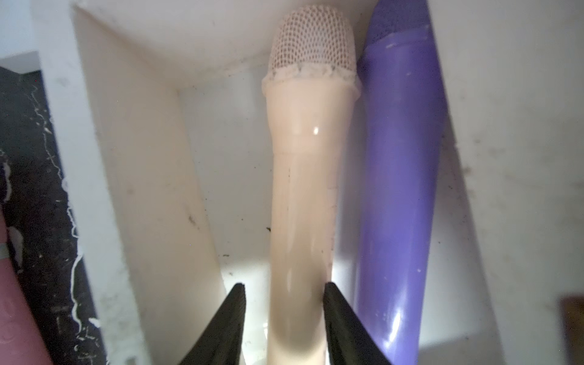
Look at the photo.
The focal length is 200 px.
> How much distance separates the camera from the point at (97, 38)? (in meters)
about 0.076m
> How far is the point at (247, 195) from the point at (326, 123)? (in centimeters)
about 7.8cm
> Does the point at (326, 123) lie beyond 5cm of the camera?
yep
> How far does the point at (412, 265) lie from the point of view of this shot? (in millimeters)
about 96mm
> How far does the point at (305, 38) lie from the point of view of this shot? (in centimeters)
about 8.3cm
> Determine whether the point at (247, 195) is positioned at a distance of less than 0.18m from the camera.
yep
